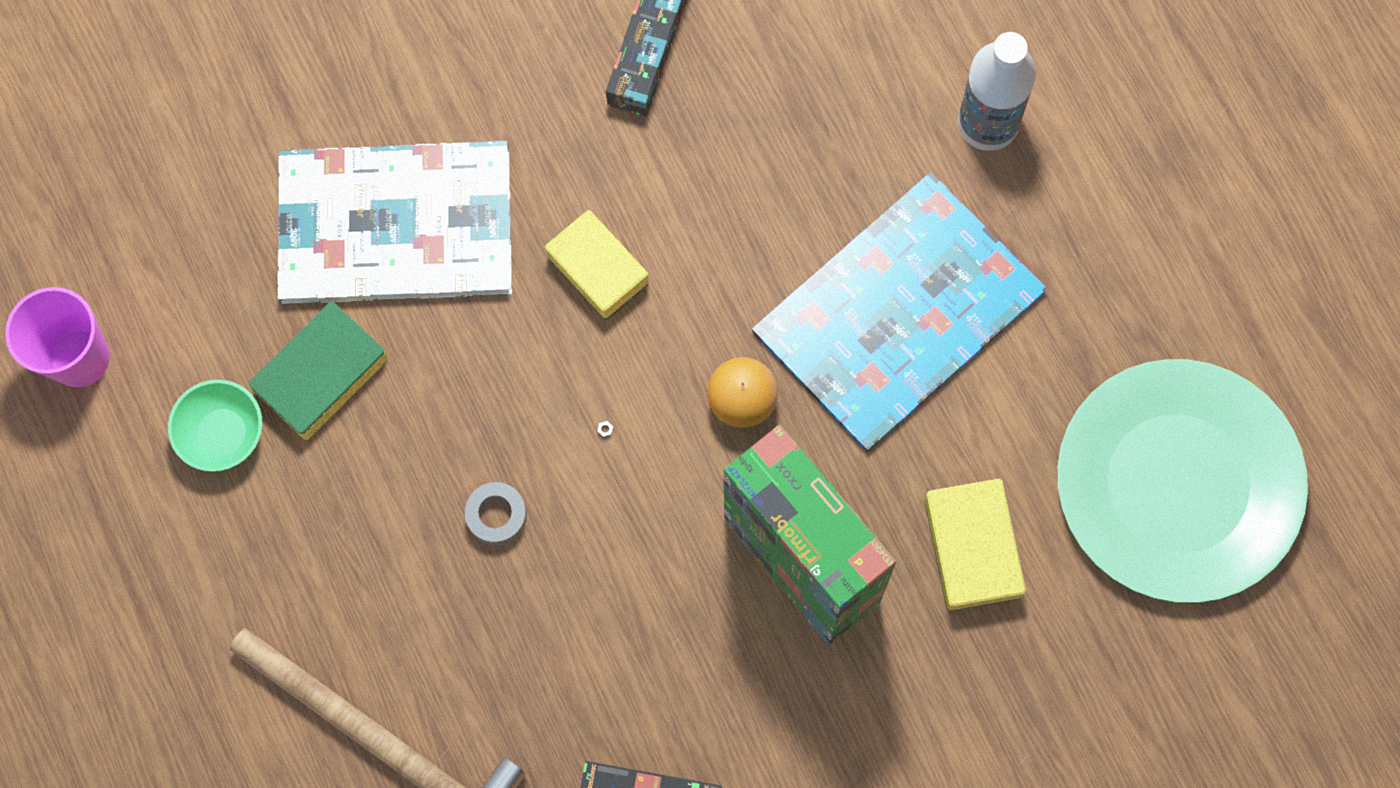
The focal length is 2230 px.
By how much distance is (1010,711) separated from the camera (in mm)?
2084

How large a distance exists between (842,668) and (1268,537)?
0.421 m

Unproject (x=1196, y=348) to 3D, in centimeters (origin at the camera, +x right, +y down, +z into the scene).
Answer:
(48.3, -4.4, 217.1)

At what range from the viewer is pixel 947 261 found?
218.6 centimetres

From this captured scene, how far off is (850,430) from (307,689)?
0.567 m

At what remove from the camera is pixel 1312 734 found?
2074 millimetres

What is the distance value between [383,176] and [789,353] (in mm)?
439

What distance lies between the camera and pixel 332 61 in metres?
2.261

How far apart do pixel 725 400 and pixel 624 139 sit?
12.10 inches

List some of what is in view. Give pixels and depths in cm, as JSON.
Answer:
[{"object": "bottle", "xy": [997, 93], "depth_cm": 209.6}, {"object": "cup", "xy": [58, 337], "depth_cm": 218.0}]

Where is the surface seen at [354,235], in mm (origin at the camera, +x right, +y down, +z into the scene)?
(-340, -156, 2194)

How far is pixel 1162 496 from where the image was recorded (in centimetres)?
213.0

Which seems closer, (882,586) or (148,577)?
(882,586)

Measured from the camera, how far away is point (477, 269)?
2183 millimetres

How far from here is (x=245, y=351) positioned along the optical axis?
7.165 feet

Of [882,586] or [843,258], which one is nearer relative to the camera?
[882,586]

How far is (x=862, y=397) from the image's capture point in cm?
215.2
